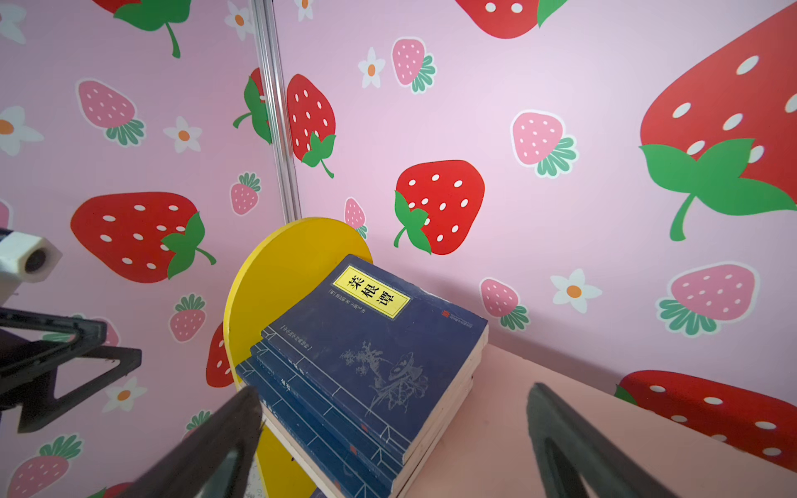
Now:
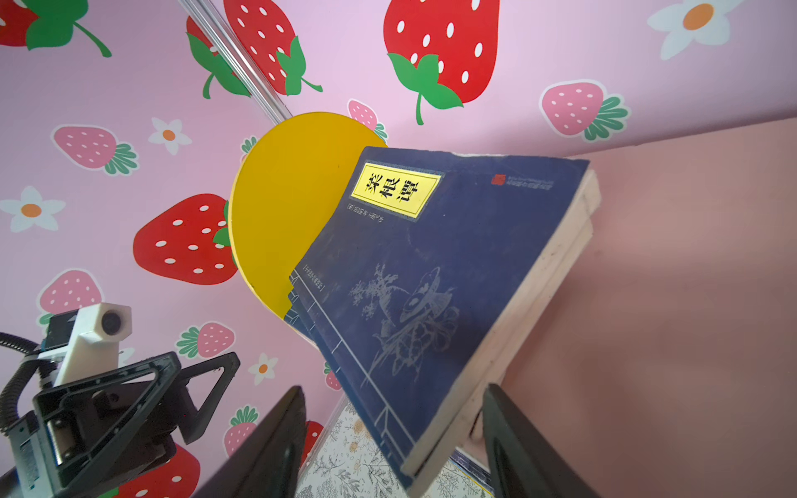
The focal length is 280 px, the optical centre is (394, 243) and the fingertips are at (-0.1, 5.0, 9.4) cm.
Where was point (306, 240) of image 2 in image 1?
[286, 309]
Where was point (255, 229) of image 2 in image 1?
[256, 285]
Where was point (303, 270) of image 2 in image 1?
[281, 329]
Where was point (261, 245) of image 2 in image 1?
[253, 299]
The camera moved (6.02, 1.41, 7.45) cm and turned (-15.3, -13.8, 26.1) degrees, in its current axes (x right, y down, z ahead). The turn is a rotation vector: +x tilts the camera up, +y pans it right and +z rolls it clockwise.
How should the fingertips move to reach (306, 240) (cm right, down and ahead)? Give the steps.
Match in image 1: (286, 309)
Lens distortion: small
Without the rotation = (286, 309) rotated by (15.3, 13.8, -26.1) degrees = (379, 256)
Disparity in x = 379 - 306 = 73 px
Pixels from centre = 379 - 394 = -15 px
Depth = (focal length · move right - pixels from centre · move ahead) / disparity = (280 · 6.02 - (-15) · 7.45) / 73 = (1685.6 - (-111.75)) / 73 = 1797.35 / 73 = 24.6 cm
Right of the camera = (x - centre x) · depth / focal length = (306 - 394) · 24.6 / 280 = -7.7 cm
Down from the camera = (y - centre y) · depth / focal length = (240 - 243) · 24.6 / 280 = -0.3 cm
From the fingertips = (right, down, depth) - fingertips = (-7.7, -0.3, 24.6) - (-0.1, 5.0, 9.4) = (-7.6, -5.3, 15.2) cm
Between the fingers? no
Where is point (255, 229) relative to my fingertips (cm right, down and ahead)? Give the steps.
Match in image 1: (256, 285)
Lens distortion: small
Without the rotation = (256, 285) rotated by (15.3, 13.8, -26.1) degrees = (346, 248)
Disparity in x = 346 - 255 = 91 px
Pixels from centre = 346 - 394 = -48 px
Depth = (focal length · move right - pixels from centre · move ahead) / disparity = (280 · 6.02 - (-48) · 7.45) / 91 = (1685.6 - (-357.6)) / 91 = 2043.2 / 91 = 22.5 cm
Right of the camera = (x - centre x) · depth / focal length = (255 - 394) · 22.5 / 280 = -11.2 cm
Down from the camera = (y - centre y) · depth / focal length = (229 - 243) · 22.5 / 280 = -1.1 cm
From the fingertips = (right, down, depth) - fingertips = (-11.2, -1.1, 22.5) - (-0.1, 5.0, 9.4) = (-11.1, -6.1, 13.1) cm
Between the fingers? no
